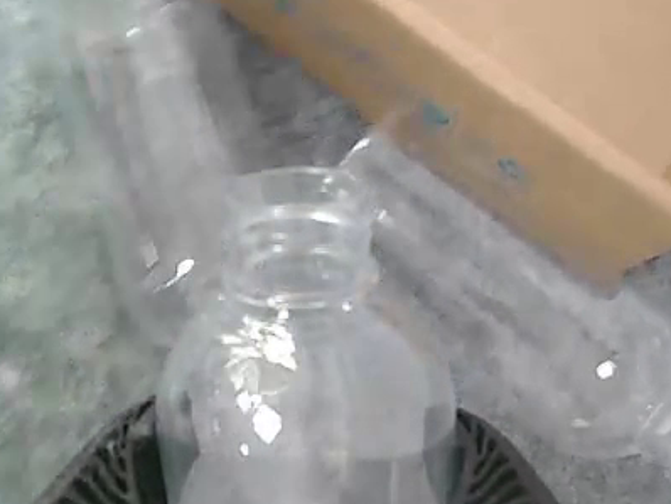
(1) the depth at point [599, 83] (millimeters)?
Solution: Depth: 223 millimeters.
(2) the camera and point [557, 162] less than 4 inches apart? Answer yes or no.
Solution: No
